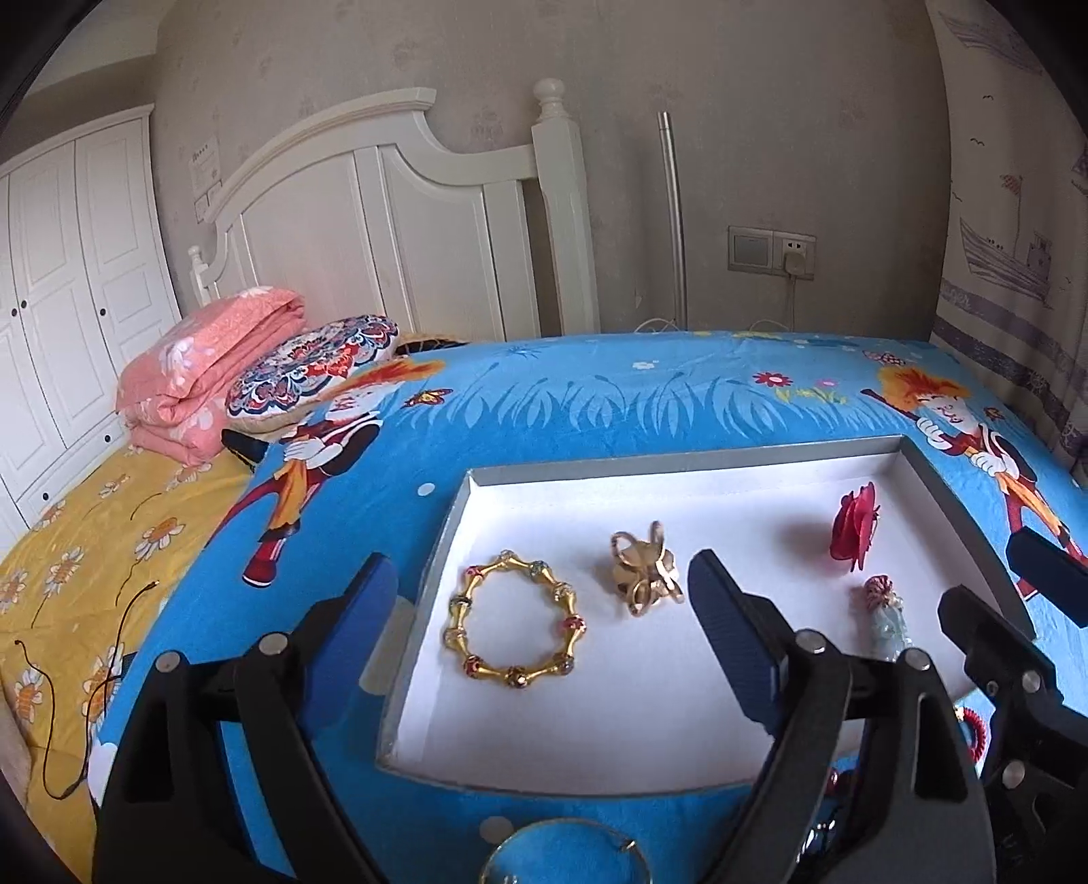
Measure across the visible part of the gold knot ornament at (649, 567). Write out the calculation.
Physical size ≈ 3.1 cm
Endpoints: (612, 578), (675, 560)
Size in the image = √((675 - 612)² + (578 - 560)²) = 66 px
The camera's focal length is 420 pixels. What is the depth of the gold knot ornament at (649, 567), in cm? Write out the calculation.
Depth = focal length · physical size / size in the image = 420 · 3.1 / 66 = 19.7 cm
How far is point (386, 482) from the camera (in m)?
0.295
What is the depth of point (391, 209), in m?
0.795
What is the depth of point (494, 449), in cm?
31.5
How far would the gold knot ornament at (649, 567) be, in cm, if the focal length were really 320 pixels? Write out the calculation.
Depth = focal length · physical size / size in the image = 320 · 3.1 / 66 = 15.0 cm
